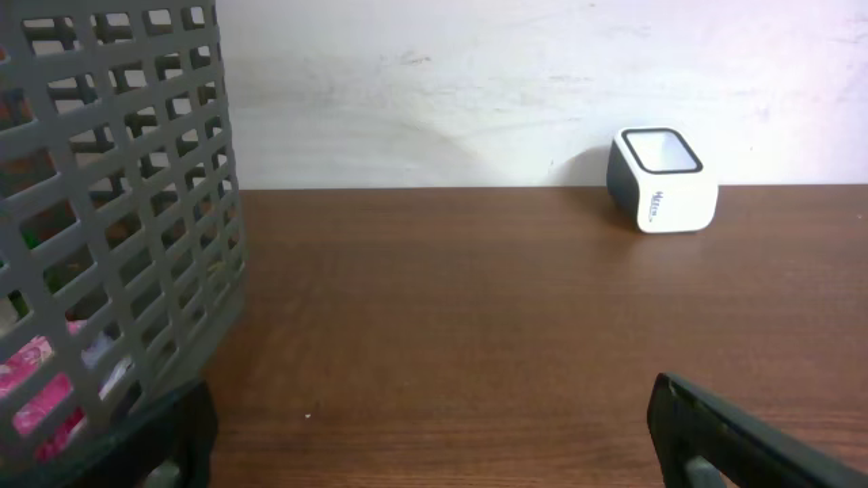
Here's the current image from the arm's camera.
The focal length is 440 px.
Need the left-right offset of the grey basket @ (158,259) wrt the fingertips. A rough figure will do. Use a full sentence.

The side offset from the fingertips to the grey basket @ (158,259) works out to 0.16 meters to the left.

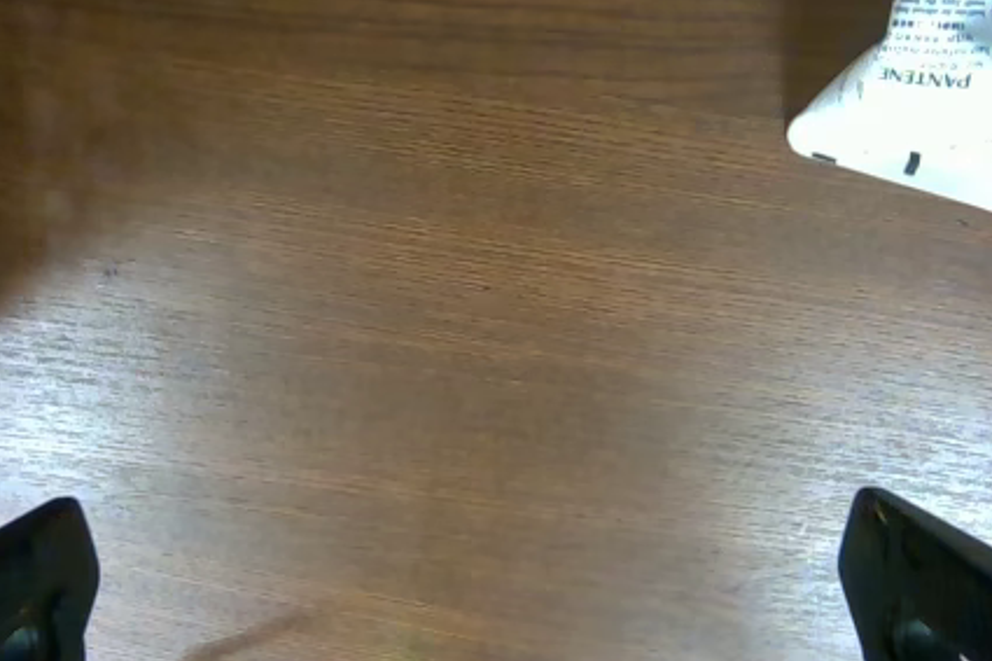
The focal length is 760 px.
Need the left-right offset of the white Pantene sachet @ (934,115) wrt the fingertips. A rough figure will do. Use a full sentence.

The side offset from the fingertips to the white Pantene sachet @ (934,115) works out to 0.13 meters to the right.

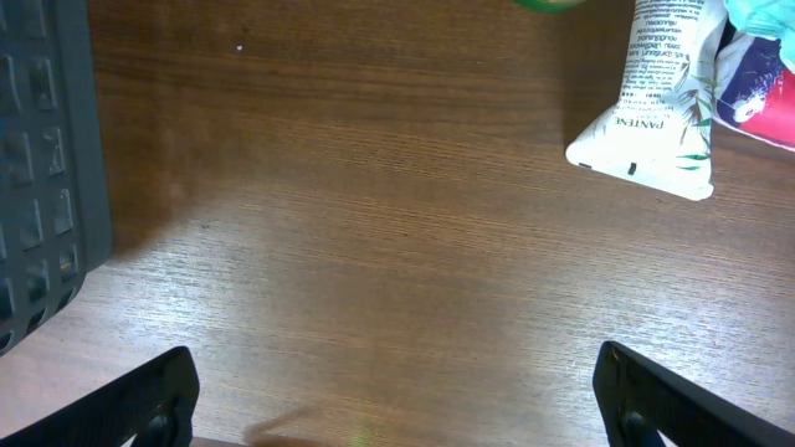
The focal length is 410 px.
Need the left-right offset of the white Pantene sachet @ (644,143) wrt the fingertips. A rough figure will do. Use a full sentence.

The side offset from the fingertips to the white Pantene sachet @ (644,143) works out to 0.13 meters to the right.

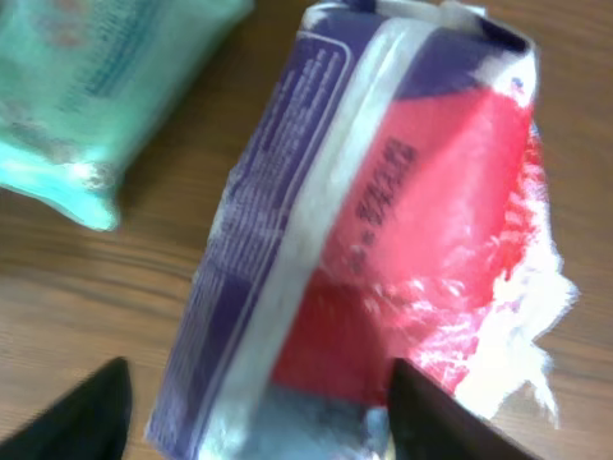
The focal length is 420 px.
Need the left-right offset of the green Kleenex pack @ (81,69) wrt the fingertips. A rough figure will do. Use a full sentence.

The side offset from the fingertips to the green Kleenex pack @ (81,69) works out to 0.07 meters to the left.

